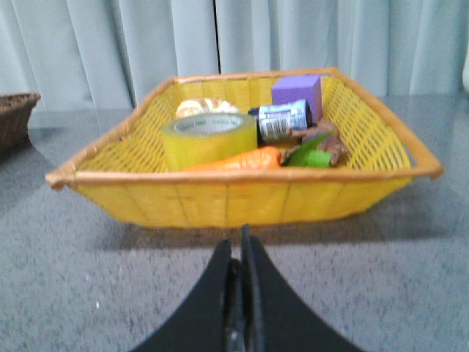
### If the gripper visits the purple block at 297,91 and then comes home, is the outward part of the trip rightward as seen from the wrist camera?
Yes

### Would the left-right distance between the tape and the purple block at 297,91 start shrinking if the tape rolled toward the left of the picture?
No

